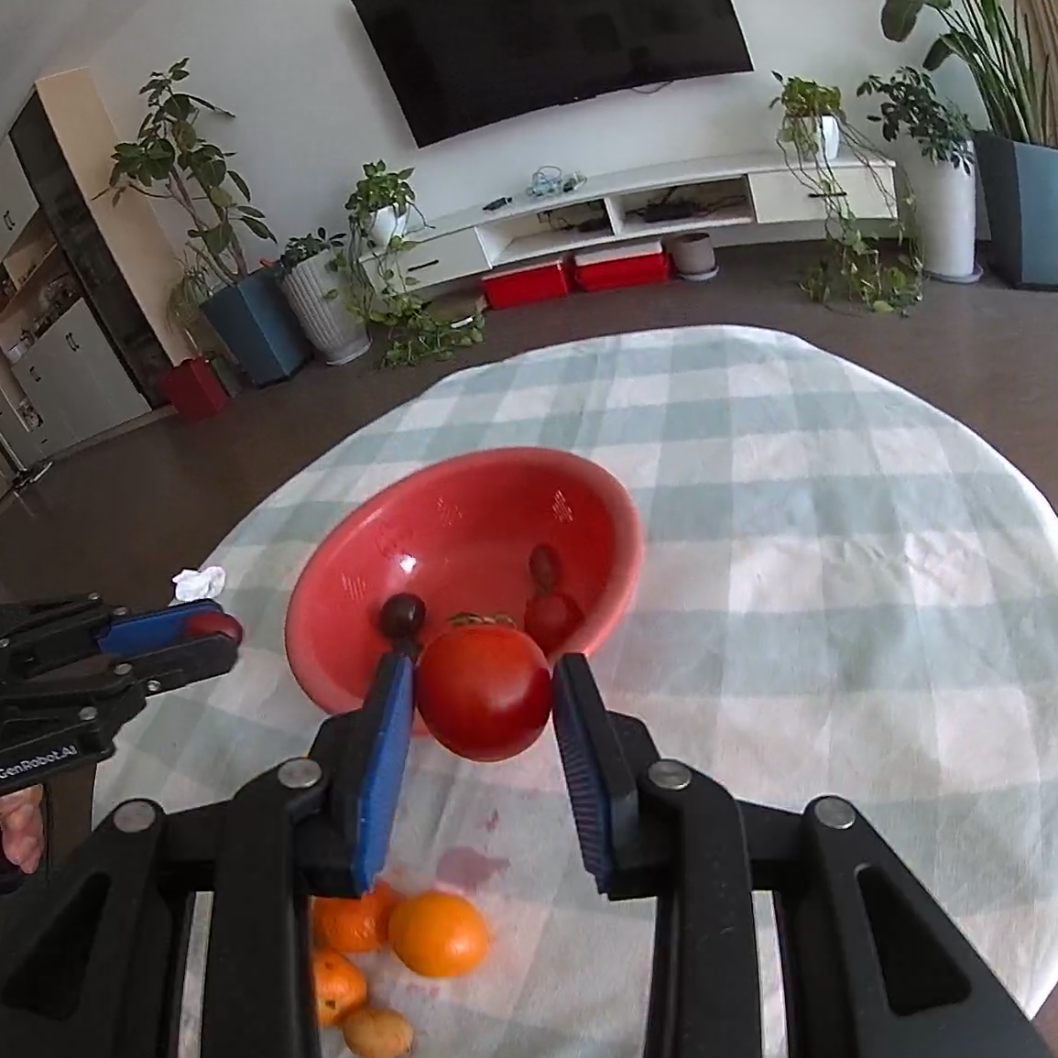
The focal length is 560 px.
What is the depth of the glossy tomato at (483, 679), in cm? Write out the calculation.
Actual size ≈ 3.1 cm
Opposite edges: (483, 625), (483, 761)
Size in pixels = 761 - 625 = 136 px
Depth = focal length · actual size / size in pixels = 560 · 3.1 / 136 = 12.8 cm
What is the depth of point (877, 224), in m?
1.340
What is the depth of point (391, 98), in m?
1.791
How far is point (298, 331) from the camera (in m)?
2.515
